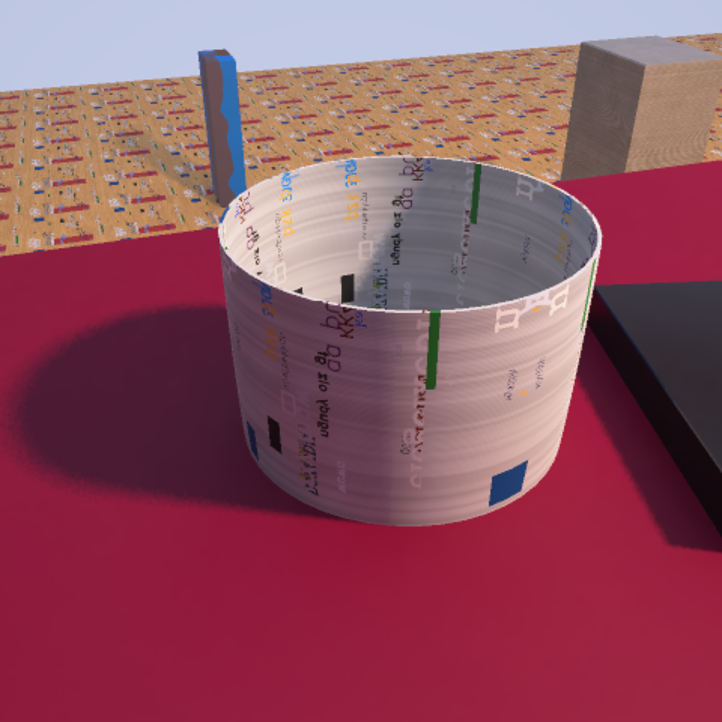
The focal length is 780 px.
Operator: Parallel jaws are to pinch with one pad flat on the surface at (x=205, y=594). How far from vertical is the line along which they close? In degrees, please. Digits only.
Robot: 0
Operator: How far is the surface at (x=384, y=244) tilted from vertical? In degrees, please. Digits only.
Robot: 1
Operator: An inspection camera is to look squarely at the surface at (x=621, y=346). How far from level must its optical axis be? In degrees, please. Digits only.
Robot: 0
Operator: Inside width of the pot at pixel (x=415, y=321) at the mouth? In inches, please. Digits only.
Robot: 4.4
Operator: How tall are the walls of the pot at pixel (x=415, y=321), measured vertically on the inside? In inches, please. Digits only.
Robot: 2.8
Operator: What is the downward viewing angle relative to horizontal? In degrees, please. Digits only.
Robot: 34
